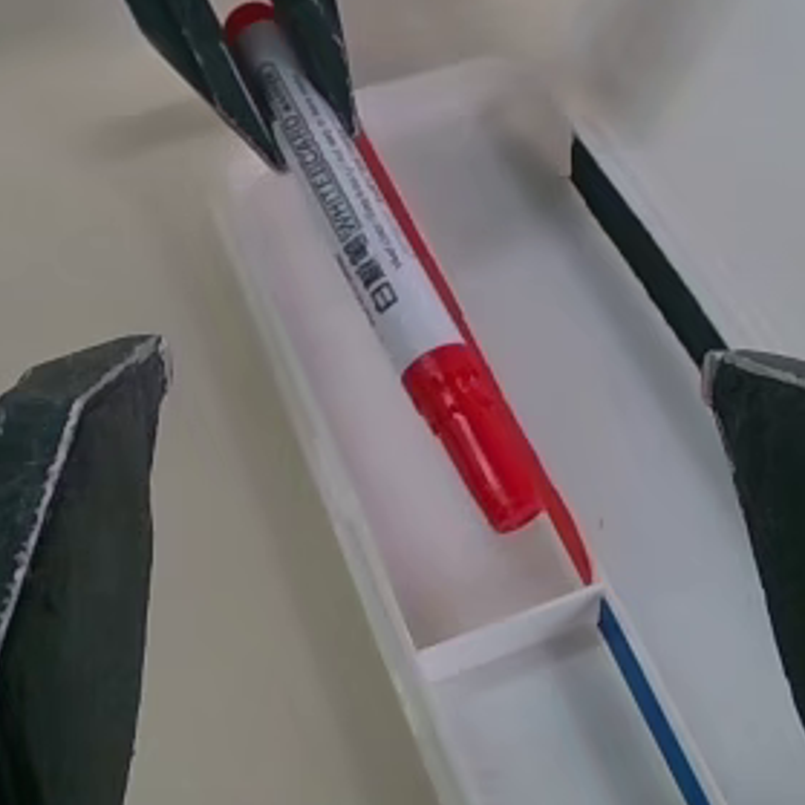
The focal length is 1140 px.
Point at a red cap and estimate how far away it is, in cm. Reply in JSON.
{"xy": [454, 390], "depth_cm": 19.9}
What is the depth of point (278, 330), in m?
0.25
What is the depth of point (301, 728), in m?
0.20
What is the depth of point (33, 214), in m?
0.28
